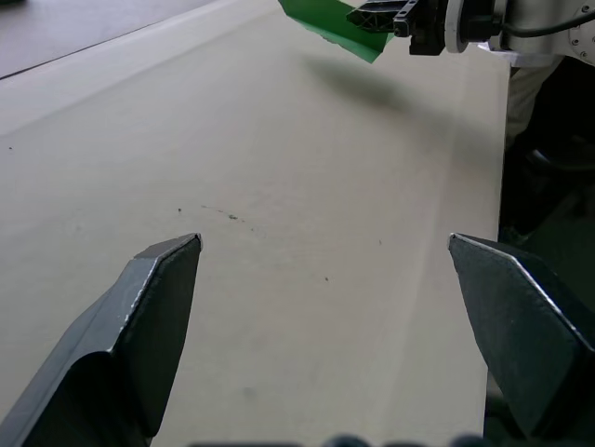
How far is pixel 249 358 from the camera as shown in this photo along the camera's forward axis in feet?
0.609

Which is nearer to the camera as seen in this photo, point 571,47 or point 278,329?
point 278,329

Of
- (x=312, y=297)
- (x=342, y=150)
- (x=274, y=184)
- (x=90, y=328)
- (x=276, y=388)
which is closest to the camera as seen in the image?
(x=90, y=328)

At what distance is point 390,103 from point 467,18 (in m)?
0.108

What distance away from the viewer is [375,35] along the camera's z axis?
374 mm

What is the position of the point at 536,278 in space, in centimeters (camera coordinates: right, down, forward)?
(4.6, 1.1, 7.0)

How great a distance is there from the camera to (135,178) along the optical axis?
246 millimetres

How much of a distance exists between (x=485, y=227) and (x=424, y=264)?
8.3cm

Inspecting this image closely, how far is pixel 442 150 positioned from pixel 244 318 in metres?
0.273

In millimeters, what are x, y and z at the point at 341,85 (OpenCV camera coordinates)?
(49, -152, 408)

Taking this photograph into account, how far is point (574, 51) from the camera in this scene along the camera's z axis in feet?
1.003

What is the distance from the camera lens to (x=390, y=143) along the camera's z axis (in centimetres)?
35.2

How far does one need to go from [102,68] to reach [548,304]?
376mm

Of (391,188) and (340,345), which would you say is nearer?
(340,345)

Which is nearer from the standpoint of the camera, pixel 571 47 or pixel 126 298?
pixel 126 298

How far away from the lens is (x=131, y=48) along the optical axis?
0.362 metres

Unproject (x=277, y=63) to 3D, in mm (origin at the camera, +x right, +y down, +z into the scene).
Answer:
(-22, -176, 408)

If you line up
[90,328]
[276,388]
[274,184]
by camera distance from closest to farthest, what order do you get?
[90,328], [276,388], [274,184]

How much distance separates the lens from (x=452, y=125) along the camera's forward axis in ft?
1.337

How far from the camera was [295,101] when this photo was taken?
1.186ft

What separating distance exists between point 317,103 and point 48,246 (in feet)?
0.872

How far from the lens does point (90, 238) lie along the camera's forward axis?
0.207 meters

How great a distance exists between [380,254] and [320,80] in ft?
0.769
